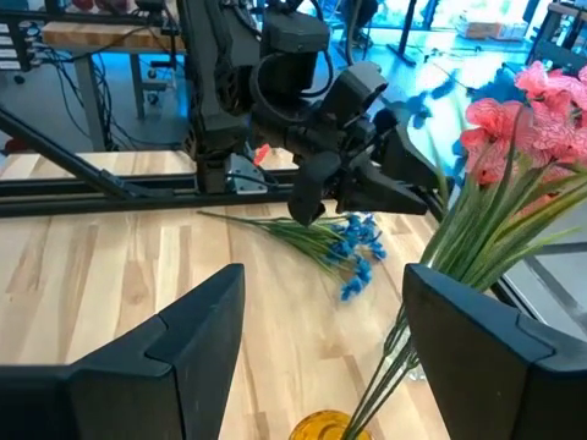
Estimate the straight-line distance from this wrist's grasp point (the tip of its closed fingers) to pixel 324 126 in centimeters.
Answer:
29.2

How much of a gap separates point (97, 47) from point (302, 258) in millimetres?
1265

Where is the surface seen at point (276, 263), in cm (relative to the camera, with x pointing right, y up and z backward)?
(-2.3, -6.0, -55.8)

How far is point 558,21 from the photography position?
132.15 inches

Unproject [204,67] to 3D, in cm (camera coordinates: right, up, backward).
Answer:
(-10.9, 18.6, -48.5)

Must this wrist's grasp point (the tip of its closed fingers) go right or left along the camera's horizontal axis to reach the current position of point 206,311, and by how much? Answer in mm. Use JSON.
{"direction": "left", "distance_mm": 28}

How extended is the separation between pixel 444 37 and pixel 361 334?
4.505m

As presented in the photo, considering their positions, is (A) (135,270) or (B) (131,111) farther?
(B) (131,111)

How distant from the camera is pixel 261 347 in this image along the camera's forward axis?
0.450 metres

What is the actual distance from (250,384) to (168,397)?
0.390 metres

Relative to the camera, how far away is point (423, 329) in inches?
3.70

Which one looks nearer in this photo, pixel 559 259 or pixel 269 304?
pixel 269 304

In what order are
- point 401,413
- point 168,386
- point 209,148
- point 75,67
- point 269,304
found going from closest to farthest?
1. point 168,386
2. point 401,413
3. point 269,304
4. point 209,148
5. point 75,67

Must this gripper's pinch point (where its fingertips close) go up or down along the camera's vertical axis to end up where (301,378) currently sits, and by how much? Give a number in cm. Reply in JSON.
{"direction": "down", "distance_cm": 15.1}

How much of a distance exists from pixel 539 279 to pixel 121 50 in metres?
2.000

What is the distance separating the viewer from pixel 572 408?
2.08 inches

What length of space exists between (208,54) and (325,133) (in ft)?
0.667

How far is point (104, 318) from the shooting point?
46.2 cm

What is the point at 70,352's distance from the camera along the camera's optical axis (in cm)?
42.3

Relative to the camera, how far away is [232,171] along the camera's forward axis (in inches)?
25.93

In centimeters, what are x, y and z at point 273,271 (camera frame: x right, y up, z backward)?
(-2.8, -7.0, -54.4)

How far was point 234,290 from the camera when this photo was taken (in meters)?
0.089

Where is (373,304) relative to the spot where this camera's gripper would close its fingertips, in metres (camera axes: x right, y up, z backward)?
(0.092, -0.092, -0.406)

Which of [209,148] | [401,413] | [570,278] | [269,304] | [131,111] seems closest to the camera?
[401,413]

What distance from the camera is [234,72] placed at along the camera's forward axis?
0.423m

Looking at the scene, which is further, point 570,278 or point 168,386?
point 570,278

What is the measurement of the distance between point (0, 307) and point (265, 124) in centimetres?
37.3
